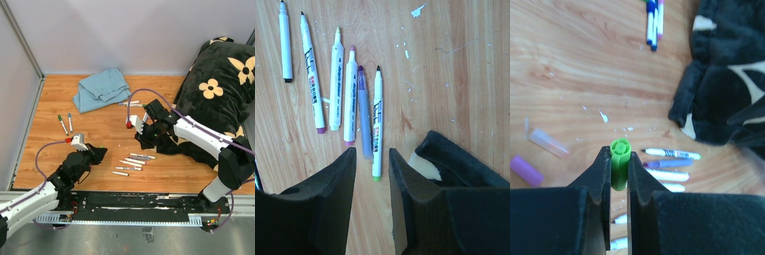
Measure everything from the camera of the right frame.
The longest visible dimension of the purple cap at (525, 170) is 3.2cm.
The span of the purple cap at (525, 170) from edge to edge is 1.3cm.
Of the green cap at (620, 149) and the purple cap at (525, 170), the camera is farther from the purple cap.
